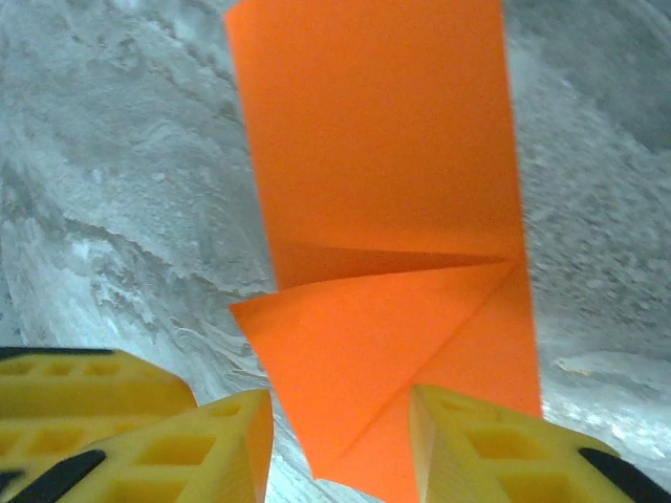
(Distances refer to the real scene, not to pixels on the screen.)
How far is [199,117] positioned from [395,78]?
0.102 meters

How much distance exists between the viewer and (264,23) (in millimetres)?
145

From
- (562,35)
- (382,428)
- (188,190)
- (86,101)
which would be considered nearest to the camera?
(562,35)

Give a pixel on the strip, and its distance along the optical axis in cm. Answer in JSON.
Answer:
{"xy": [387, 210], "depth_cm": 13.0}

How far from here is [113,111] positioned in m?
0.234

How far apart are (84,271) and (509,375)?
0.328m

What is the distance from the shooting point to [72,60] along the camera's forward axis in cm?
25.3

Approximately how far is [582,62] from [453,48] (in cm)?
3.1

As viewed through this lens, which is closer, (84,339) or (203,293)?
(203,293)

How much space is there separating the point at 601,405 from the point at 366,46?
0.117m

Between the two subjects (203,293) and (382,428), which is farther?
(203,293)

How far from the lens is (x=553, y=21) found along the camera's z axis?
91 mm

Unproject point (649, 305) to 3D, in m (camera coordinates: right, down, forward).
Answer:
(0.070, 0.012, 0.091)

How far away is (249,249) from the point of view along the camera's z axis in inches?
7.12

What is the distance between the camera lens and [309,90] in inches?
5.47

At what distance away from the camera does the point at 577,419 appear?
10.7cm

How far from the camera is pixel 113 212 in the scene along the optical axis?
263 mm

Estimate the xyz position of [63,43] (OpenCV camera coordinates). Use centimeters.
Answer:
(-17.3, -13.2, 25.6)
